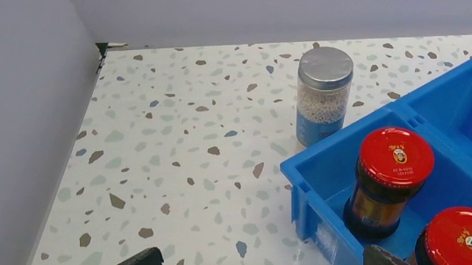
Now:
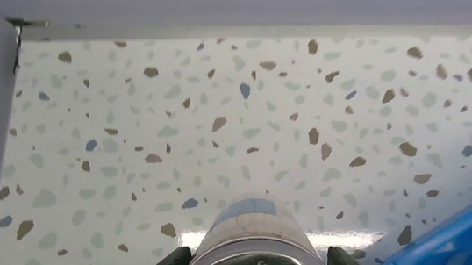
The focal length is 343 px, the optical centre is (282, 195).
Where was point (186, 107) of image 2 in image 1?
[227, 79]
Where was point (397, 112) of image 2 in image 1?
[382, 76]
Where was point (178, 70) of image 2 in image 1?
[221, 61]
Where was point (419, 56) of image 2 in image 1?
[391, 47]
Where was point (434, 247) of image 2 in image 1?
[420, 93]
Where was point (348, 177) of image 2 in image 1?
[352, 113]
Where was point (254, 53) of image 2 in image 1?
[275, 50]
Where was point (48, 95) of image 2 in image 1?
[124, 77]
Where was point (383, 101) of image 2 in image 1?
[371, 70]
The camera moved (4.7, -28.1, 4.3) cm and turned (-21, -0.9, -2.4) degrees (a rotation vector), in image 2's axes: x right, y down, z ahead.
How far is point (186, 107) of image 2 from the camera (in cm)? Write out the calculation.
In image 1: (227, 79)
Lens distortion: small
Without the rotation = (227, 79) rotated by (21, 0.9, 2.4) degrees = (230, -92)
Disparity in y = -92 - 107 = -199 px
Pixels from centre = -92 - 195 = -287 px
Depth = (focal length * move down - pixels from centre * move ahead) / disparity = (343 * (-28.1) - (-287) * 4.3) / (-199) = (-9638.3 - (-1234.1)) / (-199) = -8404.2 / (-199) = 42.2 cm
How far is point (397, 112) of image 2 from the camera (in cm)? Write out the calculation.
In image 1: (382, 76)
Lens distortion: small
Without the rotation = (382, 76) rotated by (21, 0.9, 2.4) degrees = (421, -89)
Disparity in y = -89 - 112 = -201 px
Pixels from centre = -89 - 195 = -284 px
Depth = (focal length * move down - pixels from centre * move ahead) / disparity = (343 * (-28.1) - (-284) * 4.3) / (-201) = (-9638.3 - (-1221.2)) / (-201) = -8417.1 / (-201) = 41.9 cm
